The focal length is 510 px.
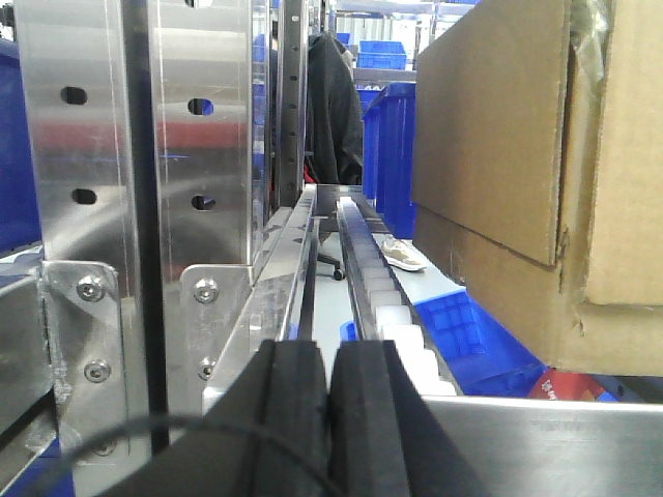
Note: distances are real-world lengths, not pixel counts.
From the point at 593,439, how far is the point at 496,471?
0.04 metres

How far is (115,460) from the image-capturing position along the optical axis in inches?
12.02

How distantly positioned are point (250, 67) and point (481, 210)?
0.562 ft

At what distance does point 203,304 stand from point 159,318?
0.086ft

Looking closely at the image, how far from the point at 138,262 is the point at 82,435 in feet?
0.37

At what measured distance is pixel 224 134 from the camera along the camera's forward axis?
0.841 feet

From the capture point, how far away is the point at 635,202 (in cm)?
21.1

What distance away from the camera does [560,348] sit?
0.24 m

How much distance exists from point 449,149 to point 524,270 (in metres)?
0.16

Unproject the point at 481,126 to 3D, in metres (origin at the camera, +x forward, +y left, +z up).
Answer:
(0.323, -0.102, 0.062)

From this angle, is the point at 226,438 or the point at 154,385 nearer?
the point at 226,438

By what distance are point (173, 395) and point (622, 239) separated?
0.24 metres

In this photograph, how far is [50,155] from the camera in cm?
25.0

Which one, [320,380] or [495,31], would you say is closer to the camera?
[320,380]

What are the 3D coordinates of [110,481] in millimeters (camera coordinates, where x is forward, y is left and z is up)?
(302, 123, -151)

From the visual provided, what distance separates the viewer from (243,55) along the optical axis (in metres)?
0.24

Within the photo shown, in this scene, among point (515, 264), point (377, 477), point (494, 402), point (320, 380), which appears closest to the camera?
point (377, 477)

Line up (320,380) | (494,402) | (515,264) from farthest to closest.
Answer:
(515,264)
(494,402)
(320,380)

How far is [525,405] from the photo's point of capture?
158 mm

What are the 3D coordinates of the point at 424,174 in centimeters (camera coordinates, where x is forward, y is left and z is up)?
(47.9, -9.8, 4.8)

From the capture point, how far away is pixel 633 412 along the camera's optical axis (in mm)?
170

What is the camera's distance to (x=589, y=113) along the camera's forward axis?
8.50 inches

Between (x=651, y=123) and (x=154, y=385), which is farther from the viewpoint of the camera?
(x=154, y=385)
